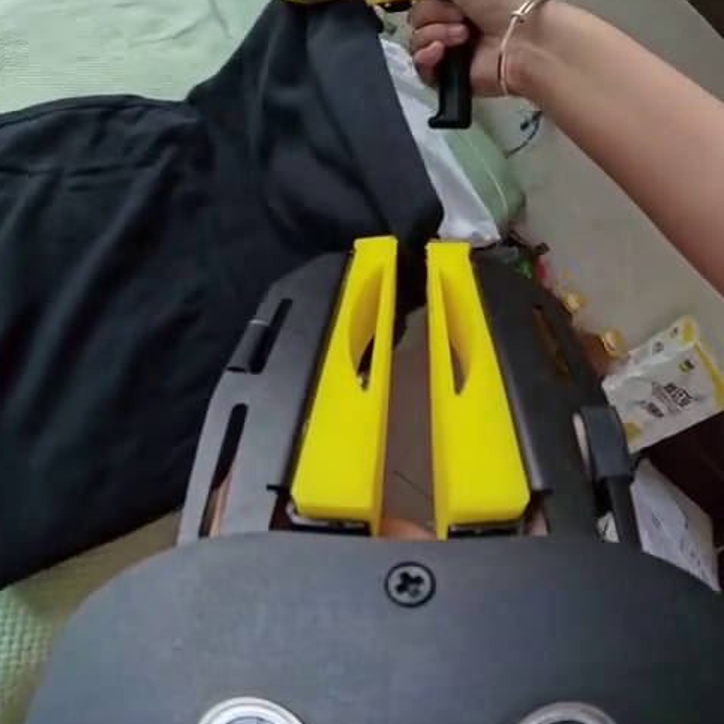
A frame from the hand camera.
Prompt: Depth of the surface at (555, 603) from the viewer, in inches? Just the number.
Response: 2.0

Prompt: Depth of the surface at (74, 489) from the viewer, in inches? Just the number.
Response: 10.0

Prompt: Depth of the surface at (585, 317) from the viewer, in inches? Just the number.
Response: 53.3

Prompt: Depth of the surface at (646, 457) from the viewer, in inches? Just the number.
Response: 72.4

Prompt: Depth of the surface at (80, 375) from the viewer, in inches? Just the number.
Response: 11.2

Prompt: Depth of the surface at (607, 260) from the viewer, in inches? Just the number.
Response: 47.7

